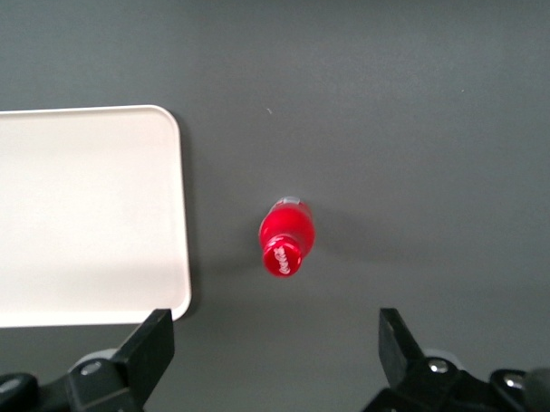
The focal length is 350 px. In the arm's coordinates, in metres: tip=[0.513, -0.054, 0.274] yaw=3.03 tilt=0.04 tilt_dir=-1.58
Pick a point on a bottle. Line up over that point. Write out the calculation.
Bottle: pixel (286, 233)
Where the gripper would land: (281, 258)
Offset right in the picture ≈ 0.002 m
Offset up in the picture ≈ 0.014 m
Picture right, in the arm's axes = (cos(yaw), sin(yaw)) = (cos(3.03), sin(3.03)) = (-0.994, 0.111)
Picture up, in the arm's axes = (-sin(yaw), cos(yaw)) = (-0.111, -0.994)
Move = offset right × picture right + offset up × picture up = 0.002 × (-0.994, 0.111) + 0.014 × (-0.111, -0.994) = (-0.004, -0.014) m
New position = tip + move = (0.513, -0.054) + (-0.004, -0.014) = (0.509, -0.068) m
Length of the move = √((-0.004)² + (-0.014)²) = 0.015 m
Already lined up (within 0.02 m)? 0.015 < 0.02, so yes
